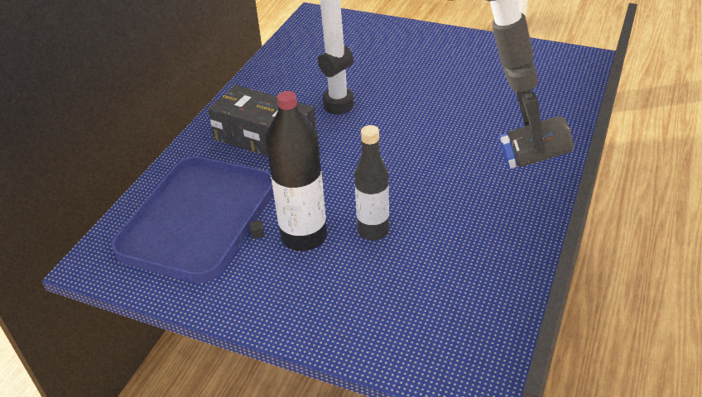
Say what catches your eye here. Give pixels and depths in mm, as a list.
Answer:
- bottle (372, 188): 1268 mm
- tray (194, 219): 1414 mm

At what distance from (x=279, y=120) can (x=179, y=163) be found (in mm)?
414

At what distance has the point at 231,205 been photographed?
1.440 metres

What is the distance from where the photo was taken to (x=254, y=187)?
4.847ft

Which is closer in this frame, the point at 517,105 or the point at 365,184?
the point at 365,184

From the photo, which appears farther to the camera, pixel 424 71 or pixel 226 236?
pixel 424 71

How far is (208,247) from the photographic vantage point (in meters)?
1.356

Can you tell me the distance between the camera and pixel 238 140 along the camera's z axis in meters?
1.568

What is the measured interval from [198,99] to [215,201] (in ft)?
1.996

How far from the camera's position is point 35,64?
140.3cm

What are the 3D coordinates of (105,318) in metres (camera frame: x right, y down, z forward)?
(-0.605, 0.295, 1.805)

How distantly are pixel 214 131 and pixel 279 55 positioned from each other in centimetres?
36.4

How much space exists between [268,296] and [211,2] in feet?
3.217

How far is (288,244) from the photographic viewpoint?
1343 mm

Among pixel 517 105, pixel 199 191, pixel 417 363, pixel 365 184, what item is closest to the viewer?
pixel 417 363

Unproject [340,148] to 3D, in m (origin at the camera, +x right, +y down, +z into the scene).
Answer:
(-0.022, -0.107, 1.564)

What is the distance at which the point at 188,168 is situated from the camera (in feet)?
5.026

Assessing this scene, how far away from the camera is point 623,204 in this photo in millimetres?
2394
